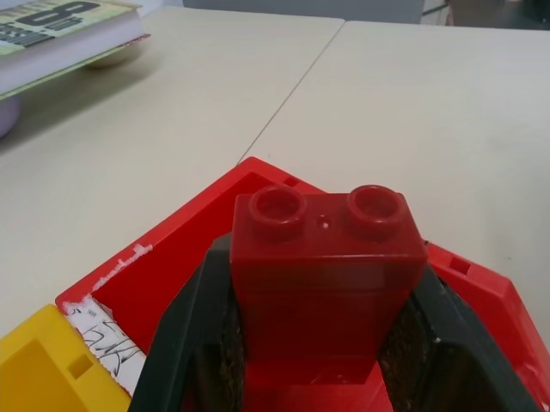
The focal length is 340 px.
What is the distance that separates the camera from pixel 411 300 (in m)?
0.066

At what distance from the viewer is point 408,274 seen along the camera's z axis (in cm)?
6.3

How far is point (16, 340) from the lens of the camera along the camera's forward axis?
12.4cm

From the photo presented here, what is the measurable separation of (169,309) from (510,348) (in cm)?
11.9

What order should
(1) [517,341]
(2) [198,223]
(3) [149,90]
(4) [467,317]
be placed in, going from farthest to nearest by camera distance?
(3) [149,90] → (2) [198,223] → (1) [517,341] → (4) [467,317]

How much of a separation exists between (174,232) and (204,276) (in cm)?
9.4

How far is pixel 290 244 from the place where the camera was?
64mm

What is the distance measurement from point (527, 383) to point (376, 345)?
0.073m

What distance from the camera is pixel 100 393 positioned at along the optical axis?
107 millimetres

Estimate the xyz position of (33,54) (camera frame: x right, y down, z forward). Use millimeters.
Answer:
(-238, -152, 331)

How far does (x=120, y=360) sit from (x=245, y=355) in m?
0.058

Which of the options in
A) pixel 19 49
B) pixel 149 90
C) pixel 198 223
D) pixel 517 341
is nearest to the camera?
pixel 517 341

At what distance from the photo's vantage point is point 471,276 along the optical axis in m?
0.126

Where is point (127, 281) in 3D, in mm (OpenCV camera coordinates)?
(-64, 32, 148)

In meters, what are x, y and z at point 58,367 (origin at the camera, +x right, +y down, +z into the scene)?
(-0.076, 0.057, 0.118)

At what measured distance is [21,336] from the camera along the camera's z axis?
0.411 ft

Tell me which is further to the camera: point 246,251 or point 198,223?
point 198,223

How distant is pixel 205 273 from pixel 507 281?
113 mm

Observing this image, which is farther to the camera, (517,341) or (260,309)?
(517,341)

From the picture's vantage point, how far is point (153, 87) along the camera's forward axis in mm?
432

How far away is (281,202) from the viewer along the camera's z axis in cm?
6.9

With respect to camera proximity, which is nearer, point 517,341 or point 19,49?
point 517,341
